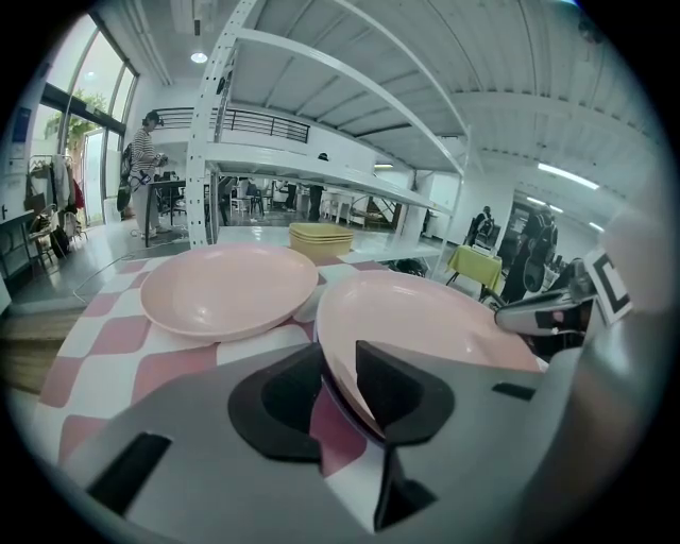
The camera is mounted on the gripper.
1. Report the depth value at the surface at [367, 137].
Looks like 103.6 centimeters.
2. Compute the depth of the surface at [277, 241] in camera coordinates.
I'd estimate 77.1 centimeters.
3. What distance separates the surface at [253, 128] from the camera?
I'd estimate 385.0 centimeters.
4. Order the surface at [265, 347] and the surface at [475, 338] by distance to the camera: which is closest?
I'd say the surface at [265, 347].
